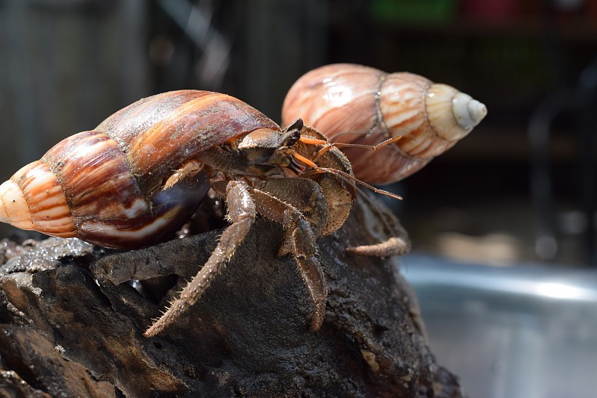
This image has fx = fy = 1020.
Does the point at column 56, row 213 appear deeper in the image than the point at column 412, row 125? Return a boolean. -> False
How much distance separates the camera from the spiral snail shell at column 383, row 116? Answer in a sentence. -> Its depth is about 30.7cm.
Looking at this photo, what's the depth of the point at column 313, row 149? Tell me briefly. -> Somewhere near 28.2cm.
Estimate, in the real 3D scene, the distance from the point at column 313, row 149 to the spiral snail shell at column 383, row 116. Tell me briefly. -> Straight line: 3.4cm.
